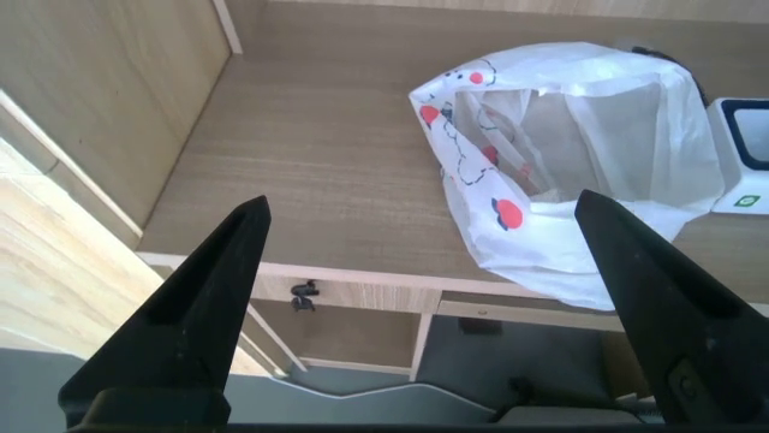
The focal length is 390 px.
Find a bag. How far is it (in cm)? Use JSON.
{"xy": [556, 119], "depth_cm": 47.9}
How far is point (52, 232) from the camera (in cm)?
37.7
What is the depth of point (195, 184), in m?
0.429
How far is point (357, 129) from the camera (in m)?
0.475
